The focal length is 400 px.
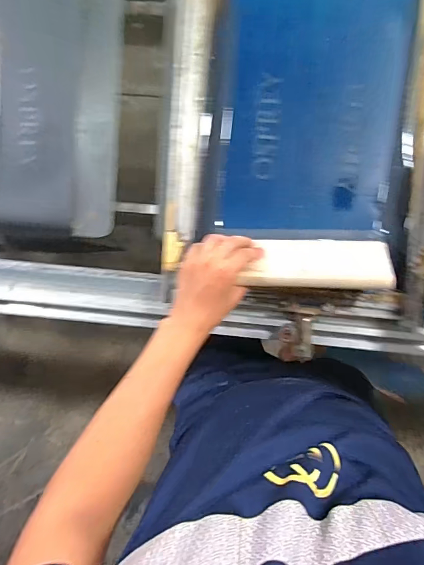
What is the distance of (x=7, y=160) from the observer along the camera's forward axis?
2.259 ft

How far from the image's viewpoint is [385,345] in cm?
56.7

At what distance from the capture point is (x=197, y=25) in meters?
0.583

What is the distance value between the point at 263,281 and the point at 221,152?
224 millimetres

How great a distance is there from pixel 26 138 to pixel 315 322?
0.542 m

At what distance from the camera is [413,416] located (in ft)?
4.115

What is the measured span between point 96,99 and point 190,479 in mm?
553

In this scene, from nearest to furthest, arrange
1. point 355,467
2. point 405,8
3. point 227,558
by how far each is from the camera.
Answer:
point 227,558 < point 355,467 < point 405,8

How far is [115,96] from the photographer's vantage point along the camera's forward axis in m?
0.641

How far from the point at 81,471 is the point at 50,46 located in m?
0.616

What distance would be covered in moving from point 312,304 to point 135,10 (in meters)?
0.506

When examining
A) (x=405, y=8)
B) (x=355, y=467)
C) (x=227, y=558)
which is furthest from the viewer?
(x=405, y=8)

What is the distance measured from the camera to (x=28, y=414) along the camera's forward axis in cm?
158.7

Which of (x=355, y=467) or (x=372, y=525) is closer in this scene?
(x=372, y=525)

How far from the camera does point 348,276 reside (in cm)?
50.6

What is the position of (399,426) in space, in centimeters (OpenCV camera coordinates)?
(65.6, 50.0, 128.9)

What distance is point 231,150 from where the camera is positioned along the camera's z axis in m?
0.614

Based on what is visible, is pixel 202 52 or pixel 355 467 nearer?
pixel 355 467

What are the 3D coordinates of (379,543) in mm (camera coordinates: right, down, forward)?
(104, 161, 225)

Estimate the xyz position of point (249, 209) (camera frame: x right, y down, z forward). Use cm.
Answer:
(6.4, -11.2, 62.3)

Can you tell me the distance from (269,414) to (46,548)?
8.23 inches

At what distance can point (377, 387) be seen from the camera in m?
1.324

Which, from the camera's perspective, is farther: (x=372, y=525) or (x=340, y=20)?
(x=340, y=20)
